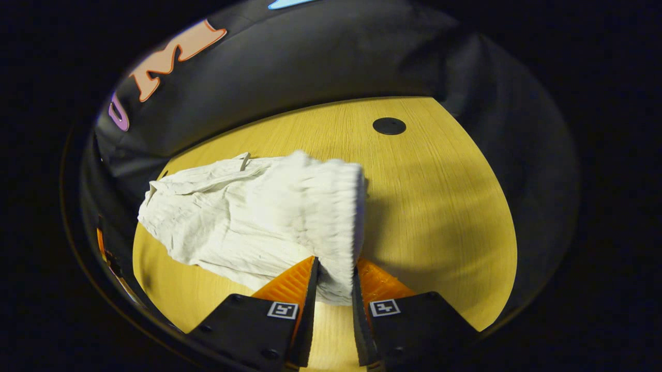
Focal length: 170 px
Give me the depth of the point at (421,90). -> I'd estimate 10.6 in.
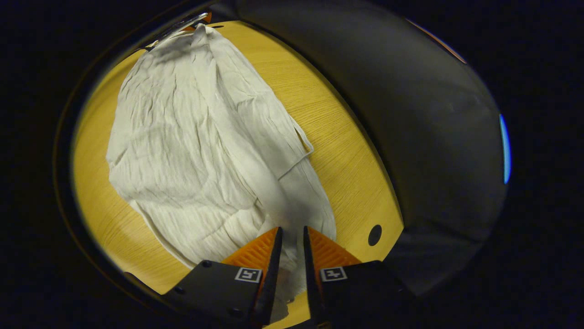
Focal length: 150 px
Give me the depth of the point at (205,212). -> I'd estimate 5.2 in.
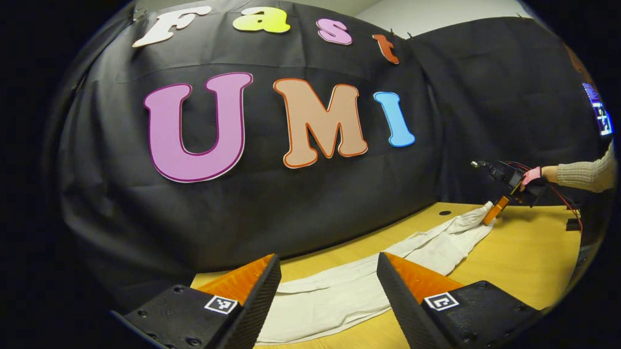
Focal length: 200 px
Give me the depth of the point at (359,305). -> I'd estimate 10.9 in.
